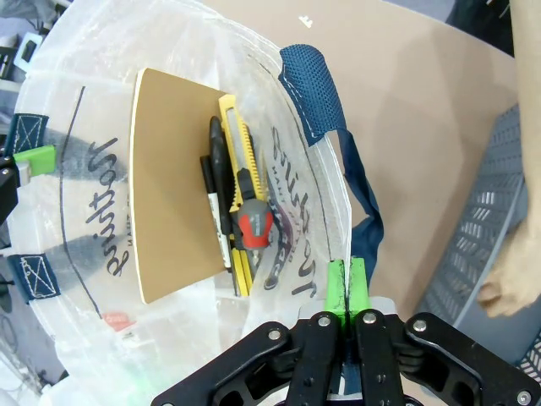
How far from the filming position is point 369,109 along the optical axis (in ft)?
1.18

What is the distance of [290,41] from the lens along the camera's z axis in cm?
35.8

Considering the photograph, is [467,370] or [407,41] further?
[407,41]

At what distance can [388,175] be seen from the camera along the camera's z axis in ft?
1.20

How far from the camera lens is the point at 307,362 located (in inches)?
3.21

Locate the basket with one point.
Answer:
[500, 202]

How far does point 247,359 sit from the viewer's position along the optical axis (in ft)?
0.28

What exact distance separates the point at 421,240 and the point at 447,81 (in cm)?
22.3

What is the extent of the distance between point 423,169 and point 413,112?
7.6cm

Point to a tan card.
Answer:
[169,186]

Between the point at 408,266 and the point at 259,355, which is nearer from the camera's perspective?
the point at 259,355

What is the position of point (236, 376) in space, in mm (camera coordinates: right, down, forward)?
(-10, 49, 80)

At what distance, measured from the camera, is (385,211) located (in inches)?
14.50

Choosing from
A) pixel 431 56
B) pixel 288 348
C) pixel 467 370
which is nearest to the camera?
pixel 467 370

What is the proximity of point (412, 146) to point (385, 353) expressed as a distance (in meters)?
0.34

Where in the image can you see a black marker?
[213, 194]

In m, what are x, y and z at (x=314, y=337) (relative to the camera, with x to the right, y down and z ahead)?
(0.014, 0.042, 0.092)

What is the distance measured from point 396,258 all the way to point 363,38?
0.969 ft

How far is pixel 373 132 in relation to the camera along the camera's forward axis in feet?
1.19

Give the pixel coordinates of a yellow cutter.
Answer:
[231,126]

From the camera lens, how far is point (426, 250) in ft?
1.21
